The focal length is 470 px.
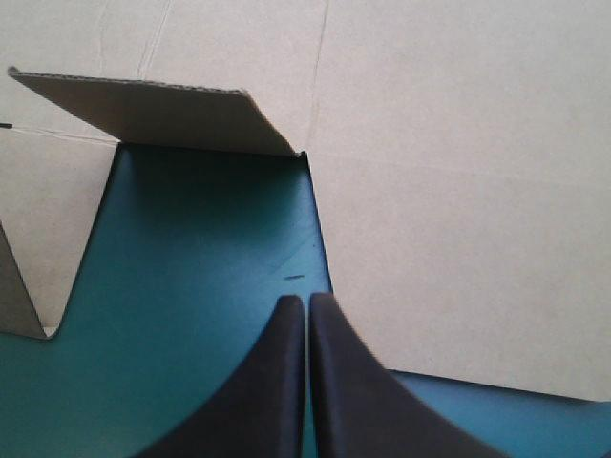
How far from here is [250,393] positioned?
0.075 meters

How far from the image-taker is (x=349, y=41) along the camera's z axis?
28.1 centimetres

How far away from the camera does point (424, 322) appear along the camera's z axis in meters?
0.218

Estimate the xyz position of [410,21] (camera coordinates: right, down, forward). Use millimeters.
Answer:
(66, -111, 286)

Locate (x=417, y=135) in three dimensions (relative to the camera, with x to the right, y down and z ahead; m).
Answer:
(0.063, -0.038, 0.256)

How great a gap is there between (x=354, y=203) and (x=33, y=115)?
18.4 cm

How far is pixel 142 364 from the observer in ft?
0.699

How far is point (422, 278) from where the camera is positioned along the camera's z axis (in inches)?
8.88

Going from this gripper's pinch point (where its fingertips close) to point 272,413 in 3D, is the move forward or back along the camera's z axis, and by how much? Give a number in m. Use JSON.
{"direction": "back", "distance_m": 0.051}

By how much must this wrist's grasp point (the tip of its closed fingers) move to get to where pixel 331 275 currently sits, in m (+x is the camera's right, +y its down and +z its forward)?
(0.013, 0.002, 0.107)

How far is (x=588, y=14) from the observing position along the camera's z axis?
0.934 ft

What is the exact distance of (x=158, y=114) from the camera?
0.204m

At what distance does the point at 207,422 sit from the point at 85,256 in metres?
0.191

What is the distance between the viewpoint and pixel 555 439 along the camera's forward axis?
0.199 m

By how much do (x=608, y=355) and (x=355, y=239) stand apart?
4.80 inches

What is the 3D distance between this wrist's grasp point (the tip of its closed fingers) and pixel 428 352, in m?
0.113

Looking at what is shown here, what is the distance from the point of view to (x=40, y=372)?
8.39 inches

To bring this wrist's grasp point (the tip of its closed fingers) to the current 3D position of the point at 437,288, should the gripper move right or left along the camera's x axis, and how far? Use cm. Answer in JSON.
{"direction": "right", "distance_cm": 6.3}

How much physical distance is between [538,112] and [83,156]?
247 mm

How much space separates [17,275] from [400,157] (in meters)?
0.199

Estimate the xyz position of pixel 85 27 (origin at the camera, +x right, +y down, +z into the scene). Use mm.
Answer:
(-131, -108, 289)

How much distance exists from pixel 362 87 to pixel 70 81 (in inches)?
6.03
